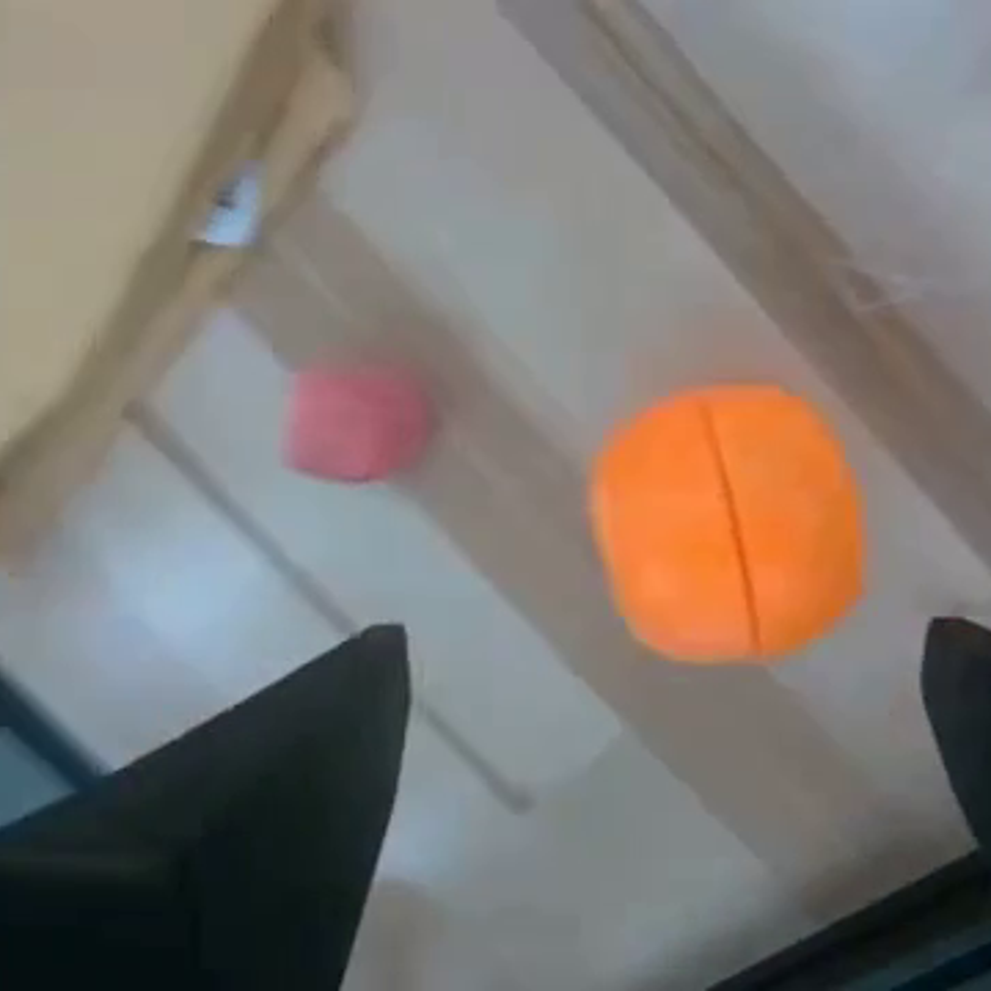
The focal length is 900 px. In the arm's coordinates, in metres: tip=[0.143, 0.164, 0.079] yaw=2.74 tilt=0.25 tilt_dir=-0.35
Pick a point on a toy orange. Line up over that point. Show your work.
Toy orange: at (725, 483)
Where the gripper would land: (718, 510)
Error right in the picture ≈ 0.001 m
Error up in the picture ≈ 0.005 m
Picture right, in the arm's axes = (cos(yaw), sin(yaw)) = (cos(2.74), sin(2.74)) = (-0.920, 0.391)
Picture up, in the arm's axes = (-sin(yaw), cos(yaw)) = (-0.391, -0.920)
Move = error right × picture right + error up × picture up = 0.001 × (-0.920, 0.391) + 0.005 × (-0.391, -0.920) = (-0.003, -0.004) m
New position = tip + move = (0.143, 0.164) + (-0.003, -0.004) = (0.140, 0.160) m
Distance to move = √((-0.003)² + (-0.004)²) = 0.005 m
Lined up before the move (within 0.02 m)? 0.005 < 0.02, so yes
